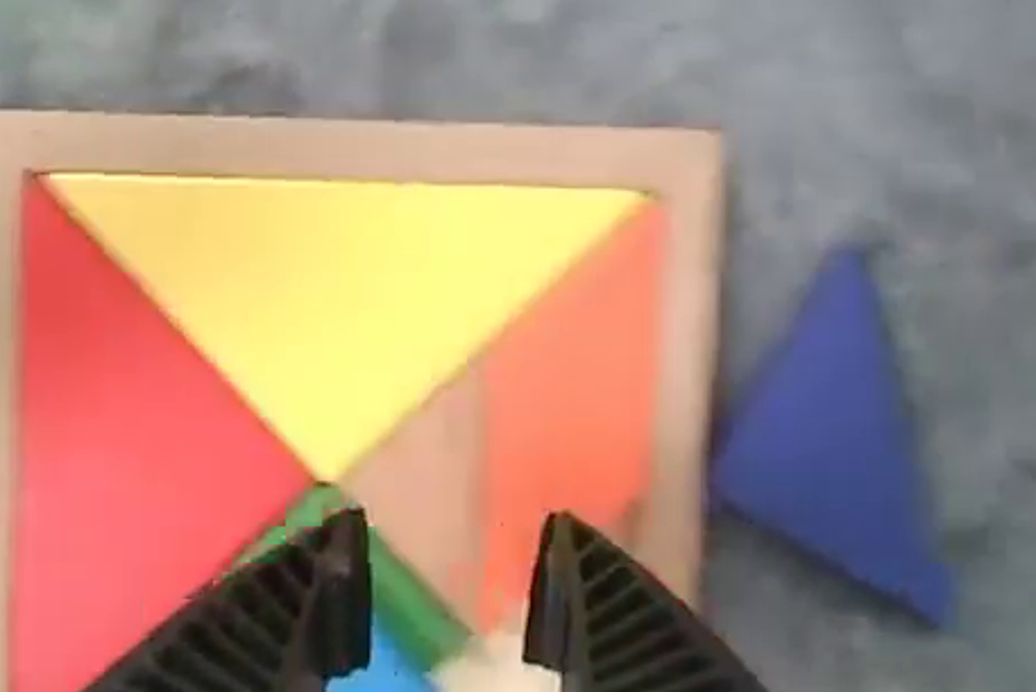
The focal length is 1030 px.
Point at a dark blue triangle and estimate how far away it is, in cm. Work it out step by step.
Position in the image: (830, 436)
Edge pixels: (709, 480), (914, 431)
Size in the image = √((914 - 709)² + (480 - 431)²) = 211 px
True size ≈ 3.4 cm
Distance = focal length · true size / size in the image = 1030 · 3.4 / 211 = 16.6 cm
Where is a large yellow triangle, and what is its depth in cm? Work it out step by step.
Position in the image: (327, 277)
Edge pixels: (337, 475), (345, 183)
Size in the image = √((345 - 337)² + (475 - 183)²) = 292 px
True size ≈ 4.8 cm
Distance = focal length · true size / size in the image = 1030 · 4.8 / 292 = 16.9 cm
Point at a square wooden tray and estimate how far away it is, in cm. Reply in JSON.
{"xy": [697, 357], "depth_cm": 16.5}
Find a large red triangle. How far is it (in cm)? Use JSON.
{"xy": [128, 461], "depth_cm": 16.9}
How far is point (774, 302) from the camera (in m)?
0.174
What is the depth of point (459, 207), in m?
0.167
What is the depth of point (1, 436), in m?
0.169
